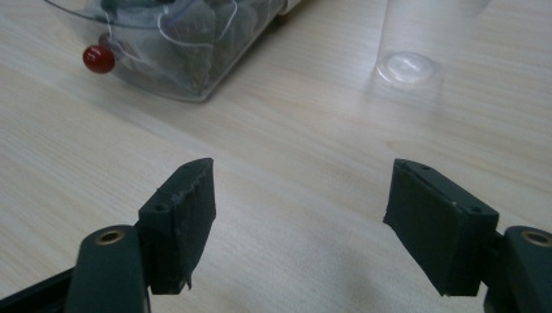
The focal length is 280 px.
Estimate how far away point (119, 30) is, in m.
0.159
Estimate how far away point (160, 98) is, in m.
0.202
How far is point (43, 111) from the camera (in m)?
0.197
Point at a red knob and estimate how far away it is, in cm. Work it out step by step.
Pixel: (98, 56)
Endpoints: (98, 44), (98, 72)
Size in the image = 72 - 44 = 28 px
Physical size: about 1.6 cm
Depth = focal length * physical size / size in the image = 280 * 1.6 / 28 = 16.0 cm
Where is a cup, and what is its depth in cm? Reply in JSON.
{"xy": [428, 25], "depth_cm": 16.1}
